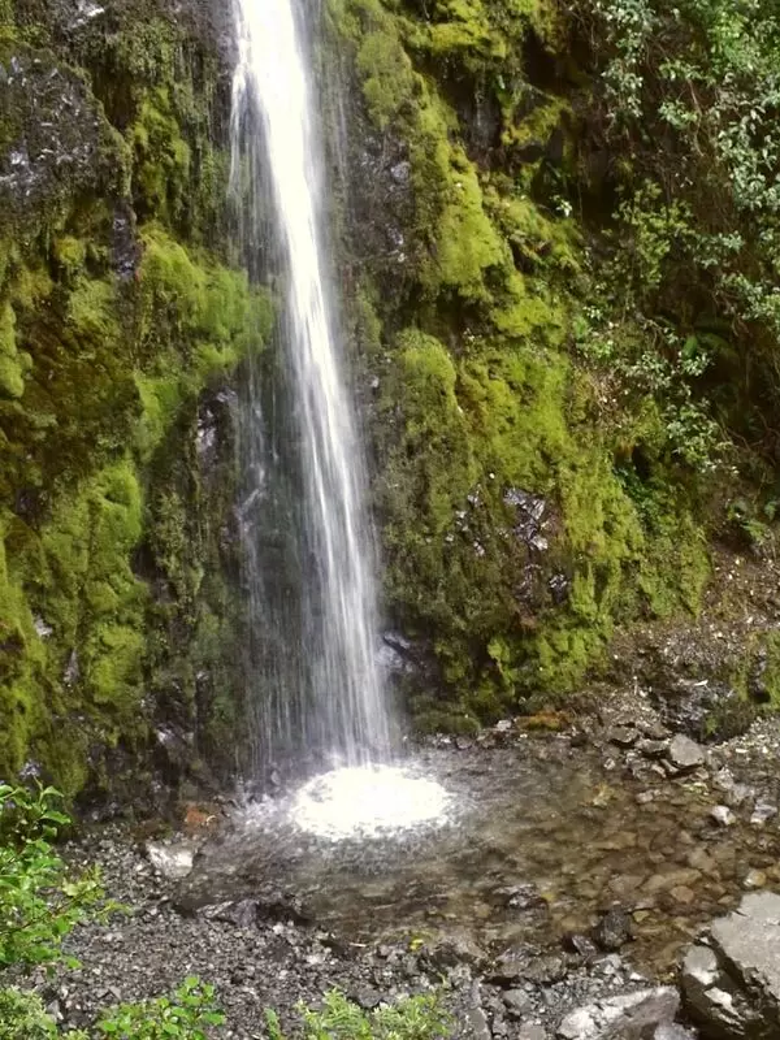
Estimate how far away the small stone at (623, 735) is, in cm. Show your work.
Endpoints: (607, 737), (640, 737)
True span ≈ 21.3 cm
Span in pixels = 640 − 607 = 33 px
Focal length ≈ 970 px
Distance from the camera = focal length × true span / span in pixels = 970 × 21.3 / 33 = 626.1 cm
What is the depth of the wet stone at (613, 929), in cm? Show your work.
Endpoints: (596, 945), (629, 915)
True span ≈ 20.8 cm
Span in pixels = √((629 − 596)² + (945 − 915)²) = 45 px
Distance from the camera = focal length × true span / span in pixels = 970 × 20.8 / 45 = 448.4 cm
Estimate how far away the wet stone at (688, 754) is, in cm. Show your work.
Endpoints: (666, 753), (705, 753)
True span ≈ 25.2 cm
Span in pixels = 705 − 666 = 39 px
Distance from the camera = focal length × true span / span in pixels = 970 × 25.2 / 39 = 626.8 cm
